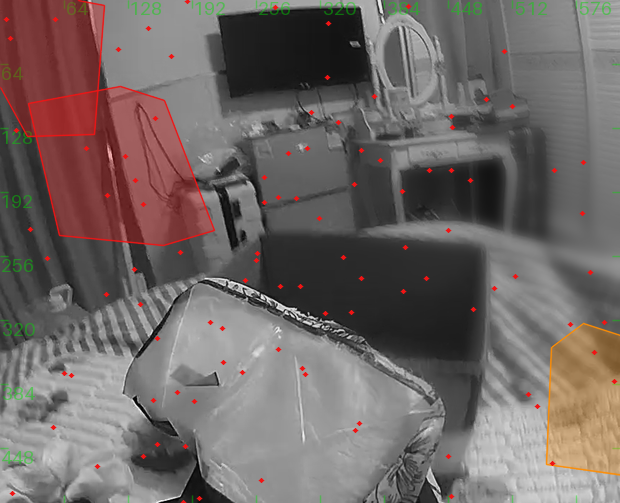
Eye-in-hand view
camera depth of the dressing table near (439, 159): 6.4 ft
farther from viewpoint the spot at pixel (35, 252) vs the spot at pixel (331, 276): the spot at pixel (35, 252)
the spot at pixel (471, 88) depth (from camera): 7.6 ft
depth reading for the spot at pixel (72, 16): 5.7 ft
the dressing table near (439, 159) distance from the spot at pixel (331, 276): 5.5 ft
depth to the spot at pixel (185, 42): 6.2 ft
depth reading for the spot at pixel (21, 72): 5.6 ft
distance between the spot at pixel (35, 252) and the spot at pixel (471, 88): 8.2 ft
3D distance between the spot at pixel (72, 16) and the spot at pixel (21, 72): 1.2 ft
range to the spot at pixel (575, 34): 6.0 ft
